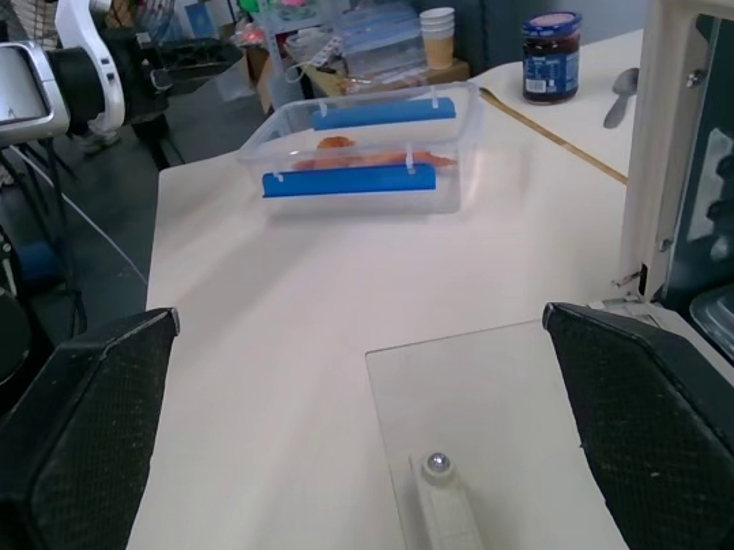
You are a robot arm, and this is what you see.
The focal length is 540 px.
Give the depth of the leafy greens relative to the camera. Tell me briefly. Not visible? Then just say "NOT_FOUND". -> NOT_FOUND
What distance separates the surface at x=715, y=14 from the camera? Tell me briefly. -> Its depth is about 7.5 inches.
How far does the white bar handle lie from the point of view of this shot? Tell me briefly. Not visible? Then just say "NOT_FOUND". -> 8.1 inches from the camera.
